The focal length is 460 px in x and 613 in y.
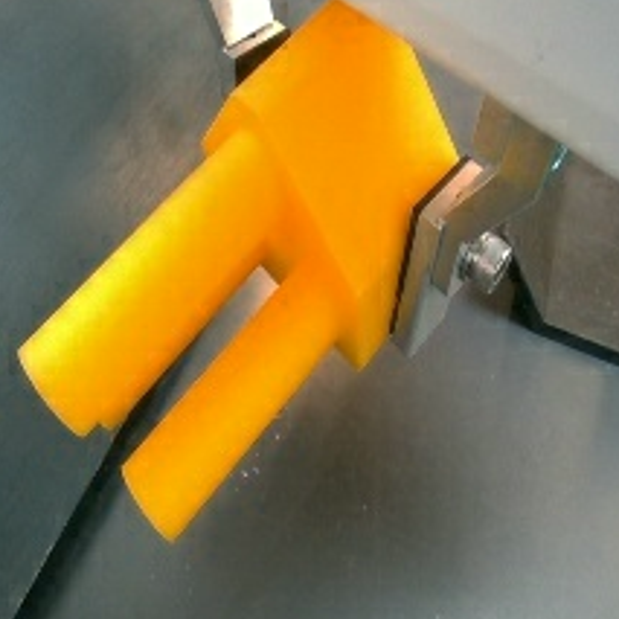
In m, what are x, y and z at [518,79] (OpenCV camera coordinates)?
(0.030, -0.025, 0.066)

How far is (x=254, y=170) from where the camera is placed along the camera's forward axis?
0.11 metres

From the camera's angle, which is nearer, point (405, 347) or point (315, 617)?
point (405, 347)

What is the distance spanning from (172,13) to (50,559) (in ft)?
0.63

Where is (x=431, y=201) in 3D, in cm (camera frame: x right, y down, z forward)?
(2.9, -1.9, 11.1)

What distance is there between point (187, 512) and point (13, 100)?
144mm

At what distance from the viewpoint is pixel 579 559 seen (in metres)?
0.16

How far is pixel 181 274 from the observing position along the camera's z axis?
0.346 ft

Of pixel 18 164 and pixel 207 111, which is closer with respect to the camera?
pixel 18 164

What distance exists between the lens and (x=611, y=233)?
0.719ft

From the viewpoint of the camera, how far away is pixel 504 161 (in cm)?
9.8

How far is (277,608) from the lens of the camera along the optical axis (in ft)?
0.51

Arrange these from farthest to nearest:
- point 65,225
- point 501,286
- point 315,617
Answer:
1. point 501,286
2. point 65,225
3. point 315,617

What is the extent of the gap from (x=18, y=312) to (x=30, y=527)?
0.190 feet

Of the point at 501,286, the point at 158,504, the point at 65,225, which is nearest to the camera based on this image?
the point at 158,504

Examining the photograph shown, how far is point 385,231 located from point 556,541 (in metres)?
0.12

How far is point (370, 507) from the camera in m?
0.17

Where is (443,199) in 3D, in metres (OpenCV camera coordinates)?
(0.032, -0.020, 0.110)

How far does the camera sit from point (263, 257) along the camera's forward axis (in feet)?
0.40

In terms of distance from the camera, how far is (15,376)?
0.524ft

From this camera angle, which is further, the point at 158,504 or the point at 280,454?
the point at 280,454

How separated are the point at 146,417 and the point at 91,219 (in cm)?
6.6

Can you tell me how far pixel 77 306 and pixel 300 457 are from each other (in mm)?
104
